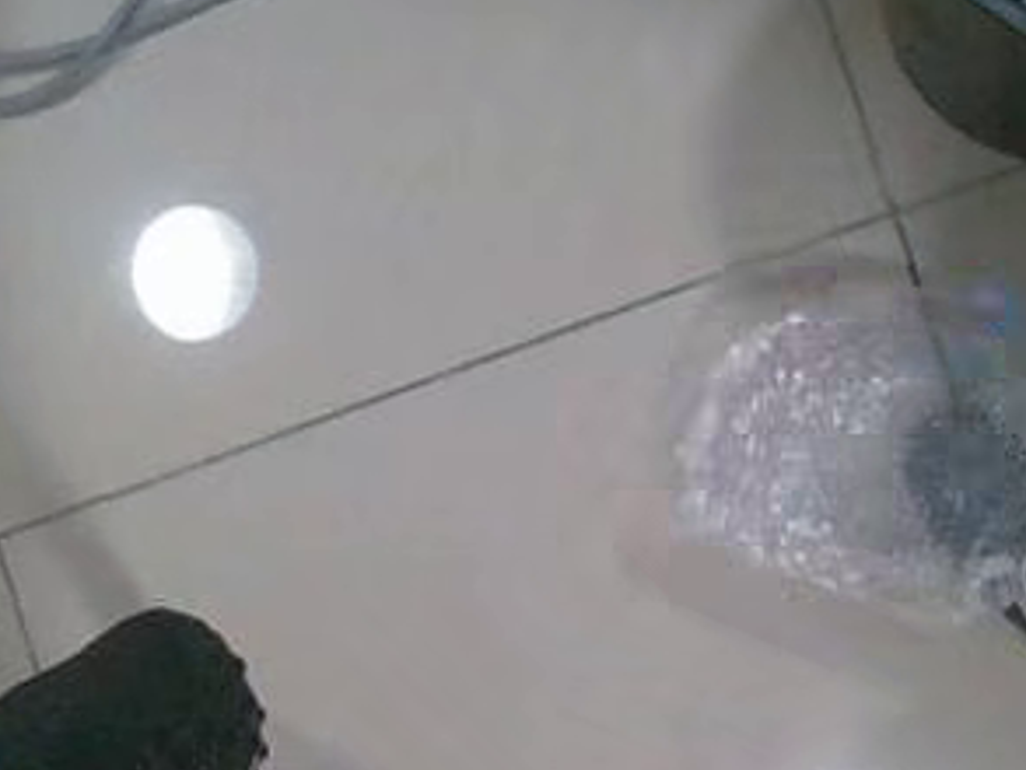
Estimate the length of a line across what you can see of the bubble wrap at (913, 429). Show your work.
Real size: about 16.2 cm
Edge pixels: (838, 589), (974, 302)
Size in the image = sqrt((974 - 838)^2 + (589 - 302)^2) = 318 px
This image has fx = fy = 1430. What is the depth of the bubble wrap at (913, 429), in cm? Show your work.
Depth = focal length * real size / size in the image = 1430 * 16.2 / 318 = 72.8 cm
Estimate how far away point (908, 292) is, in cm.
72.6
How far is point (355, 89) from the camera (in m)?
0.766
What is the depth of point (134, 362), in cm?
80.0
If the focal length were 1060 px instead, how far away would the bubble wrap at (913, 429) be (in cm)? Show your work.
Depth = focal length * real size / size in the image = 1060 * 16.2 / 318 = 54.0 cm
